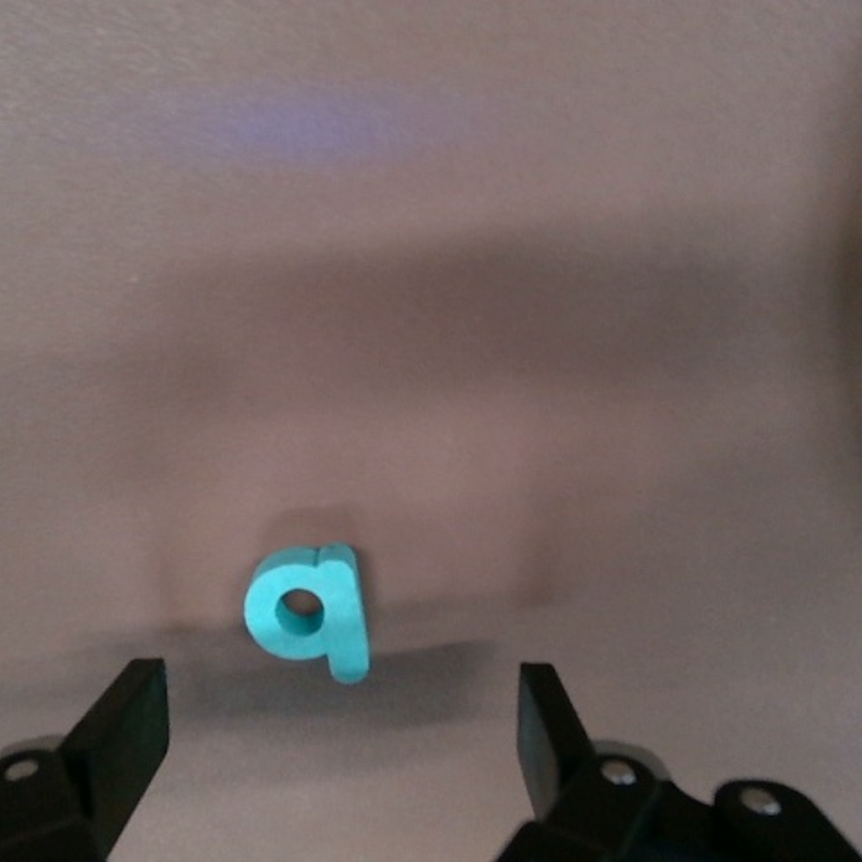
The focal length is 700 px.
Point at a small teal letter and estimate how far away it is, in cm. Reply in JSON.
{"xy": [331, 633], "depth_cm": 15.0}
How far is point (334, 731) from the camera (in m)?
0.167
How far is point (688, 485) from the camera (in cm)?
14.9
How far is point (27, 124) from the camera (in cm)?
12.0
